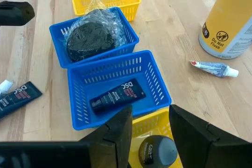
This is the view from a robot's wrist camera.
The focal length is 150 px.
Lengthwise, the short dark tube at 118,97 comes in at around 10.0 cm.
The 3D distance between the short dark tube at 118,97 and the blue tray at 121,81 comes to 4.6 cm.
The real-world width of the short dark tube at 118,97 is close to 3.4 cm.
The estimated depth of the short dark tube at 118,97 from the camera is 27.5 cm.
